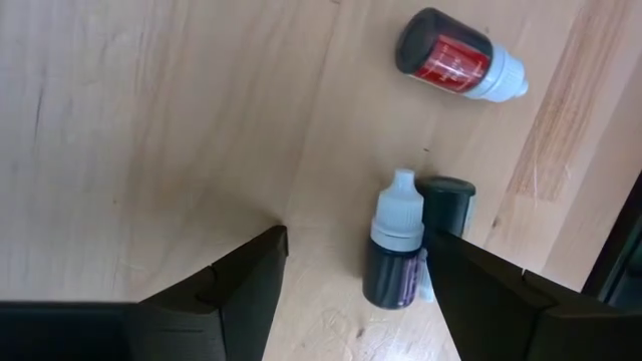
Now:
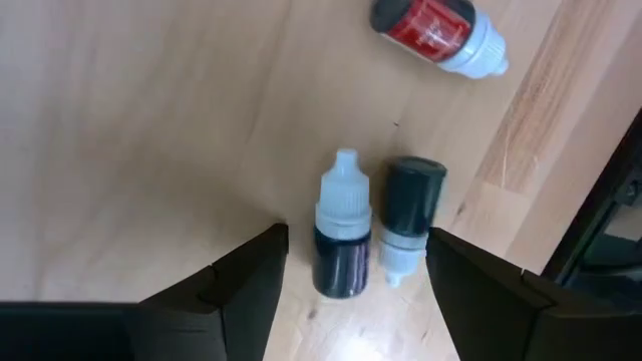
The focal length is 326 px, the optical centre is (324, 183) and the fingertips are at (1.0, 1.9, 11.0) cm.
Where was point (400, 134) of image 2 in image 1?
[430, 158]
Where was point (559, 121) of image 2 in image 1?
[586, 129]
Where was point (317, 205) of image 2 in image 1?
[373, 219]
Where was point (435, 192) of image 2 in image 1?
[465, 208]
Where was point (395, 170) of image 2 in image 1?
[425, 190]
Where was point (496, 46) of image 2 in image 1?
[515, 72]
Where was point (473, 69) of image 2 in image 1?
[496, 94]
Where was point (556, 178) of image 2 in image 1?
[590, 183]
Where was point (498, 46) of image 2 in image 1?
[517, 71]
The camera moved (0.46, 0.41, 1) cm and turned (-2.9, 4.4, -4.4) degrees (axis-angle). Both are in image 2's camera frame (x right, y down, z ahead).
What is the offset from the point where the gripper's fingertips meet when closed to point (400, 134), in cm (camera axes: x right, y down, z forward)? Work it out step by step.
In image 1: (430, 158)
Lens distortion: small
With the camera's turn undone = (430, 158) rotated by (2.9, -4.4, 4.4) degrees = (406, 149)
Disparity in y = 149 - 134 = 15 px
Pixels from centre = 149 - 183 = -34 px
Depth = (focal length × move down - pixels from centre × move ahead) / disparity = (326 × 0.41 - (-34) × 1) / 15 = (133.66 - (-34)) / 15 = 167.66 / 15 = 11.2 cm
Right of the camera = (x - centre x) × depth / focal length = (400 - 324) × 11.2 / 326 = 2.6 cm
Down from the camera = (y - centre y) × depth / focal length = (134 - 183) × 11.2 / 326 = -1.7 cm
Offset = (right, down, depth) - fingertips = (2.6, -1.7, 11.2) - (1.0, 1.9, 11.0) = (1.6, -3.6, 0.2) cm
Between the fingers? no
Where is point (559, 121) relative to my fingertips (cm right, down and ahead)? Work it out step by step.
In image 1: (586, 129)
Lens distortion: small
With the camera's turn undone = (586, 129) rotated by (2.9, -4.4, 4.4) degrees = (553, 134)
Disparity in y = 134 - 121 = 13 px
Pixels from centre = 134 - 183 = -49 px
Depth = (focal length × move down - pixels from centre × move ahead) / disparity = (326 × 0.41 - (-49) × 1) / 13 = (133.66 - (-49)) / 13 = 182.66 / 13 = 14.1 cm
Right of the camera = (x - centre x) × depth / focal length = (559 - 324) × 14.1 / 326 = 10.2 cm
Down from the camera = (y - centre y) × depth / focal length = (121 - 183) × 14.1 / 326 = -2.7 cm
Offset = (right, down, depth) - fingertips = (10.2, -2.7, 14.1) - (1.0, 1.9, 11.0) = (9.2, -4.6, 3.1) cm
Between the fingers? no
